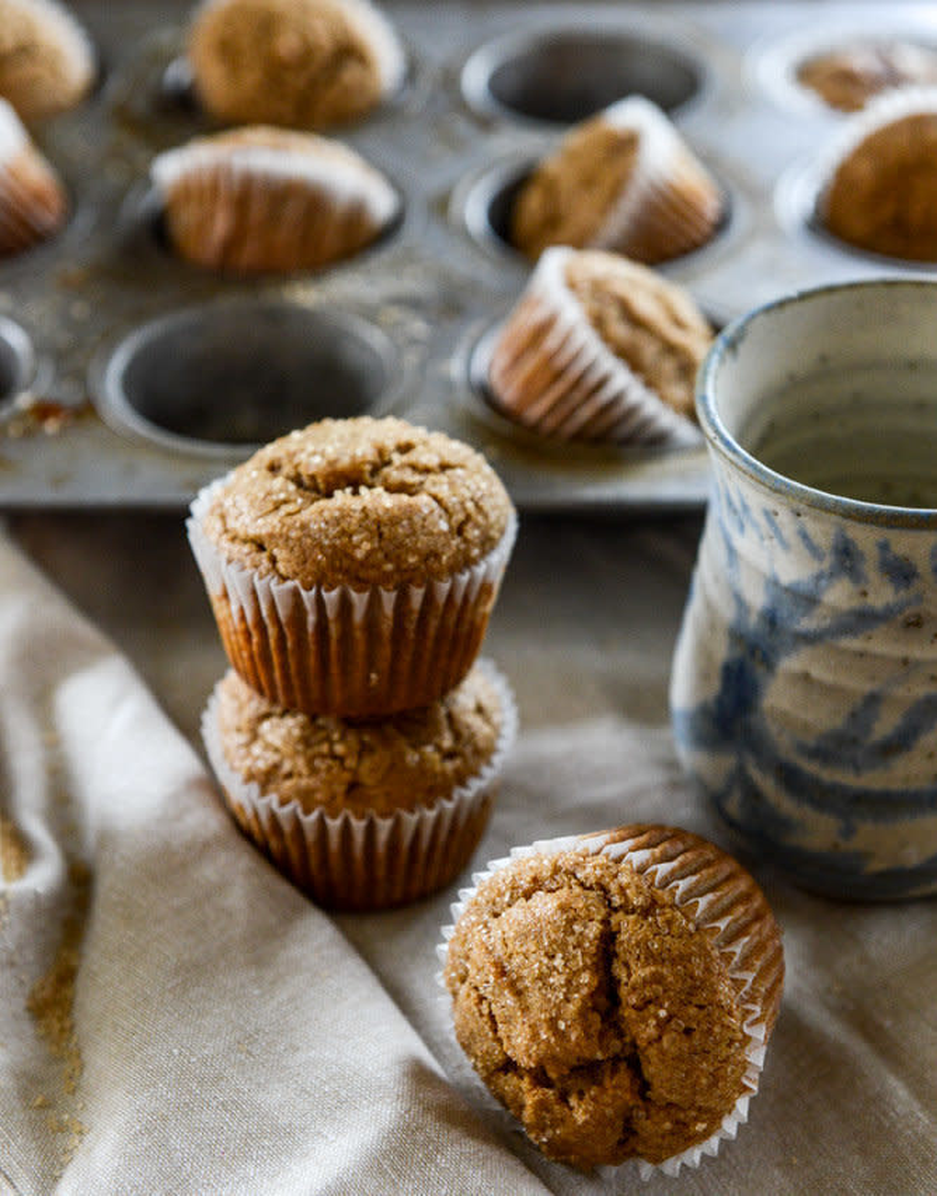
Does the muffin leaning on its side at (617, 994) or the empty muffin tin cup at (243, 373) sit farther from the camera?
the empty muffin tin cup
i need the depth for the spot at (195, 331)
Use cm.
approx. 55.6 cm
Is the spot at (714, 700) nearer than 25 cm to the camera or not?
nope
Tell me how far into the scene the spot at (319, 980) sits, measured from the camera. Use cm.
approx. 41.9 cm
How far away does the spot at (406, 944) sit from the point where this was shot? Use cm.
approx. 44.0 cm
